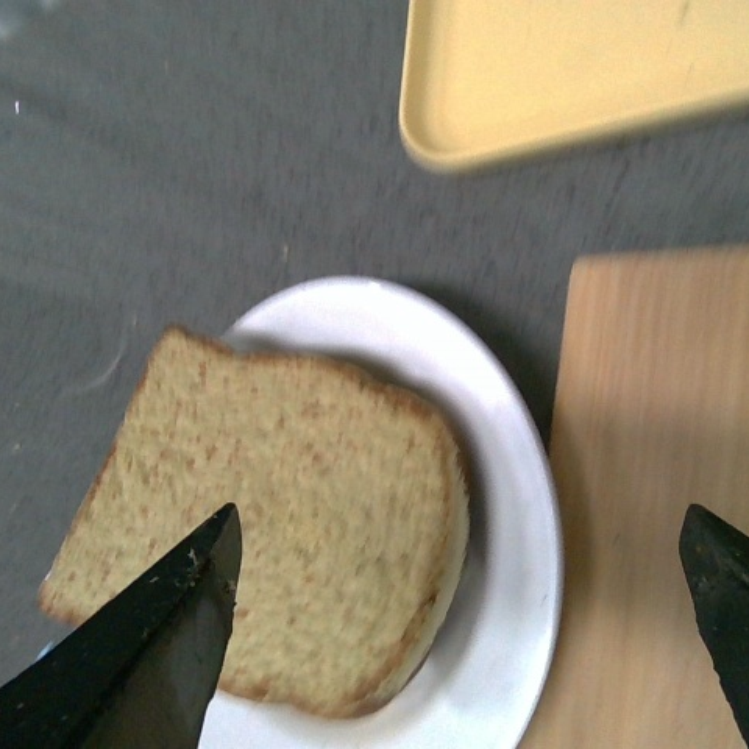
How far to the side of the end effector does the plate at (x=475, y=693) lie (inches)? About 0.6 inches to the right.
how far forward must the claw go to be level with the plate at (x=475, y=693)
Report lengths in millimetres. Around 35 millimetres to go.
